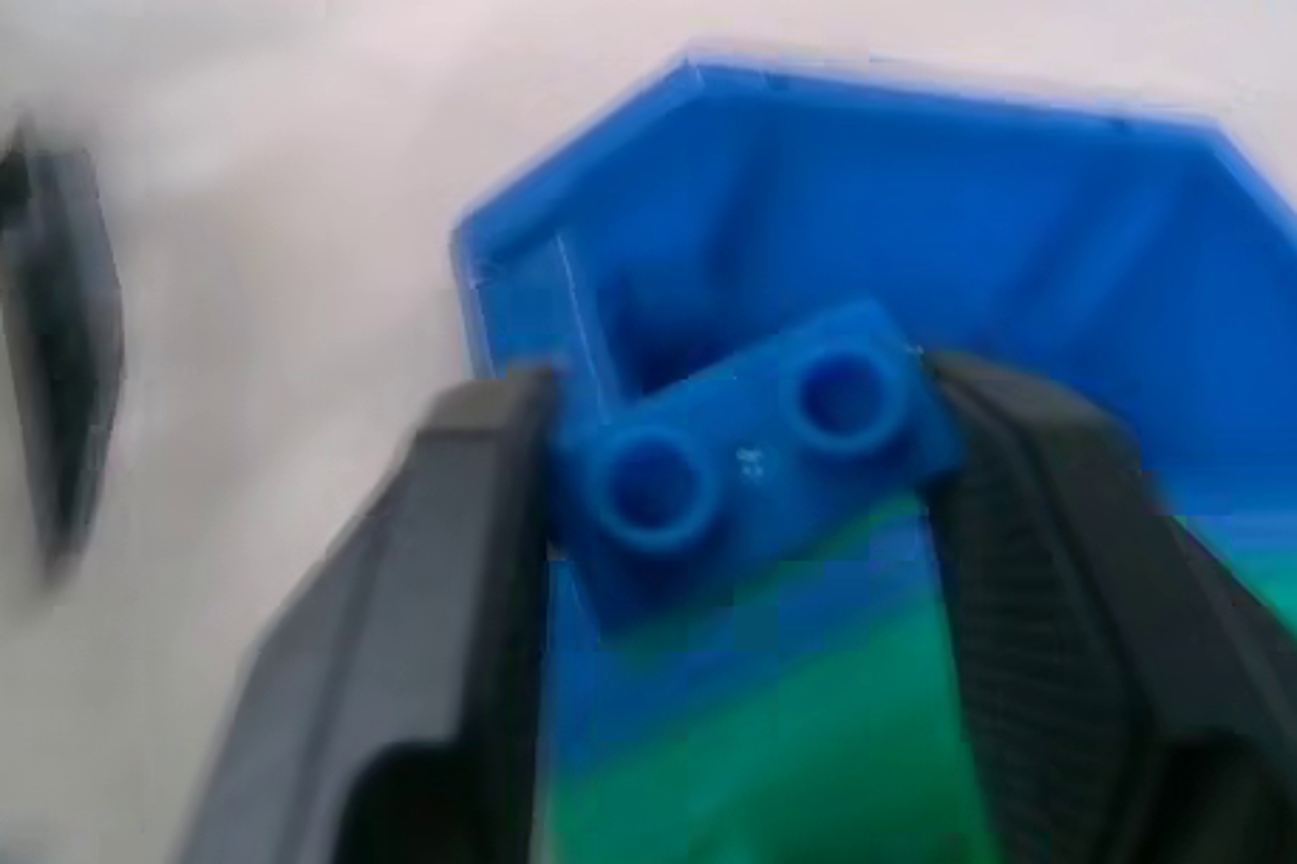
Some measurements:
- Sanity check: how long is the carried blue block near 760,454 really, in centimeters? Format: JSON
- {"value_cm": 3.1}
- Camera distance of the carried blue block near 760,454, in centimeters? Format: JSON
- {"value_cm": 8.8}
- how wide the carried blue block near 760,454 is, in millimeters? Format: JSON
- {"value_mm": 16}
